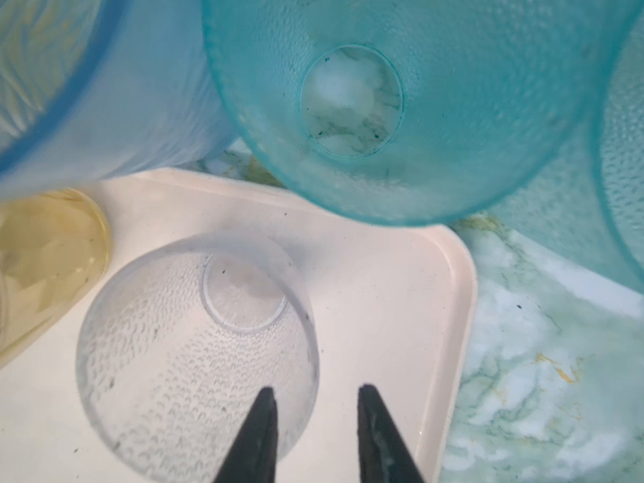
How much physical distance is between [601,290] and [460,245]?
8.9 cm

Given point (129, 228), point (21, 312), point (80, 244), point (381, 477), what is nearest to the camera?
point (381, 477)

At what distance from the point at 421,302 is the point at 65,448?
0.21 m

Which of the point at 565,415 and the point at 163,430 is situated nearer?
the point at 163,430

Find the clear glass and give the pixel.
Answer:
(184, 361)

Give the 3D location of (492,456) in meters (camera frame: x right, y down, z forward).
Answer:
(0.095, 0.110, 0.217)

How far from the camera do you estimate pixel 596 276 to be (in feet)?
0.65

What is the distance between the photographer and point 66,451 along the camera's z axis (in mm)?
207

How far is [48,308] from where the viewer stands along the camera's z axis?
13.4cm

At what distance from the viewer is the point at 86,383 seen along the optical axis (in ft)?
0.37

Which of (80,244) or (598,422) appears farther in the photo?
(598,422)

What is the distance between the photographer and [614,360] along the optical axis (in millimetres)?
208

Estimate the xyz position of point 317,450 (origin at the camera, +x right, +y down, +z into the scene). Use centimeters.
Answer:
(-0.3, 10.5, 21.1)

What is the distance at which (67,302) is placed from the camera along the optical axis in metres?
0.15

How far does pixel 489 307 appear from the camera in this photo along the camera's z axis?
200 millimetres

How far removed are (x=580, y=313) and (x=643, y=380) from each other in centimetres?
5.2

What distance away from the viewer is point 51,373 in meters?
0.20

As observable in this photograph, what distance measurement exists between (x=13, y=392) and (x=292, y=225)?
6.76 inches
